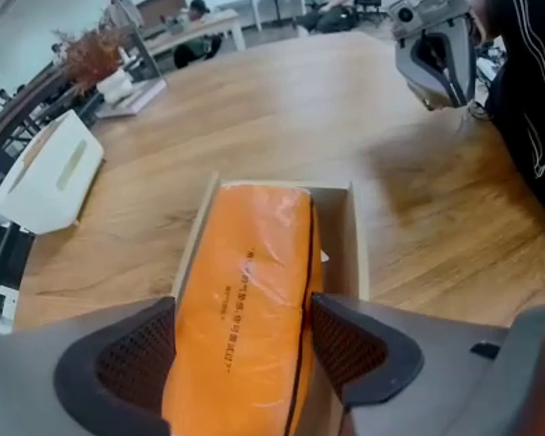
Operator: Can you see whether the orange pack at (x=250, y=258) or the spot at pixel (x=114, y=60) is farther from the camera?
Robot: spot at pixel (x=114, y=60)
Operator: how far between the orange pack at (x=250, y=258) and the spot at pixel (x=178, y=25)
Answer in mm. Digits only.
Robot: 2189
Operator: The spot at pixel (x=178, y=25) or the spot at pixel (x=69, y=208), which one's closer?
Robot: spot at pixel (x=69, y=208)
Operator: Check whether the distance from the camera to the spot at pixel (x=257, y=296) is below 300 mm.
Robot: Yes.
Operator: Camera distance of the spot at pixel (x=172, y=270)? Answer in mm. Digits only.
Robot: 219
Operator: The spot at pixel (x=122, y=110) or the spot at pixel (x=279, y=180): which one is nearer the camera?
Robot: spot at pixel (x=279, y=180)
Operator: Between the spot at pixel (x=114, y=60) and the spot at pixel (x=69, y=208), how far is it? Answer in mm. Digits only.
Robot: 466
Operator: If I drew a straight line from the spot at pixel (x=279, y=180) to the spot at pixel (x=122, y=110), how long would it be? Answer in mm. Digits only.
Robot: 540
